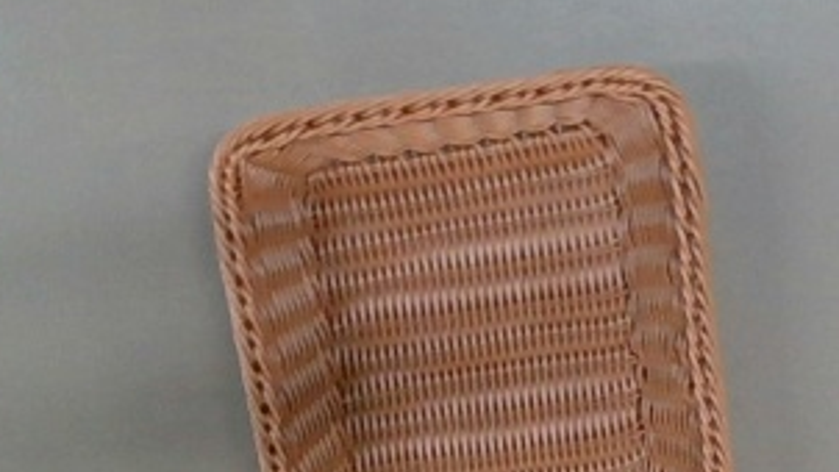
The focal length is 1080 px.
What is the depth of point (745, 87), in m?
0.591
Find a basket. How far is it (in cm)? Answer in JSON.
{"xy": [465, 273], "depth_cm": 60.1}
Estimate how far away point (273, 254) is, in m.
0.564
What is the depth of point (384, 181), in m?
0.592
